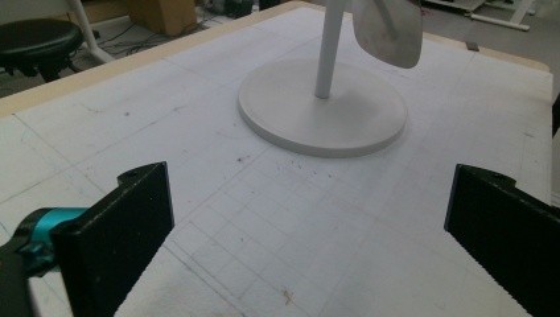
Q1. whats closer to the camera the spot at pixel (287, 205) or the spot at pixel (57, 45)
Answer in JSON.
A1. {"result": "spot at pixel (287, 205)"}

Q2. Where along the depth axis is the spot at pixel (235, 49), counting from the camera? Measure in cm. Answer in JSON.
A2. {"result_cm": 48.2}

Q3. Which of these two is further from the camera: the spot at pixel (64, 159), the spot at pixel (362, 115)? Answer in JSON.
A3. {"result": "spot at pixel (362, 115)"}

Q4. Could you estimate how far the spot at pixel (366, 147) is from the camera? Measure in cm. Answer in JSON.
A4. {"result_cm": 29.6}

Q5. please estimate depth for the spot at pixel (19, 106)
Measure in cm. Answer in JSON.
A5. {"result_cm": 33.4}

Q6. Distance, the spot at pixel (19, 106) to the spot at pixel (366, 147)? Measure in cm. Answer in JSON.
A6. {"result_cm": 40.1}

